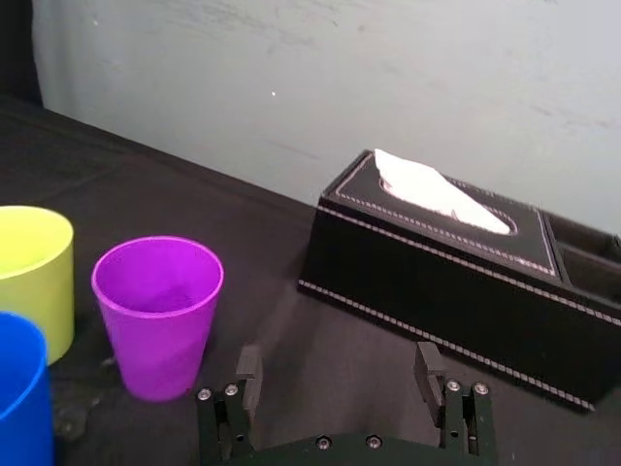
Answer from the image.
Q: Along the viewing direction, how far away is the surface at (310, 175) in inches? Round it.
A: 29 inches
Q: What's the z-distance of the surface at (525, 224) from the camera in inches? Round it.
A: 12 inches
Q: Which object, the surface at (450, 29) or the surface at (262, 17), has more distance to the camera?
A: the surface at (262, 17)
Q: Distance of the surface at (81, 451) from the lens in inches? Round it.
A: 8 inches
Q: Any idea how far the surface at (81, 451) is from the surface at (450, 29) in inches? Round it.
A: 24 inches
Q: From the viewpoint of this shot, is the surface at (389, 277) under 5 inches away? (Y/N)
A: N
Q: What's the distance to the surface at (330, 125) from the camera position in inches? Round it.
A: 26 inches
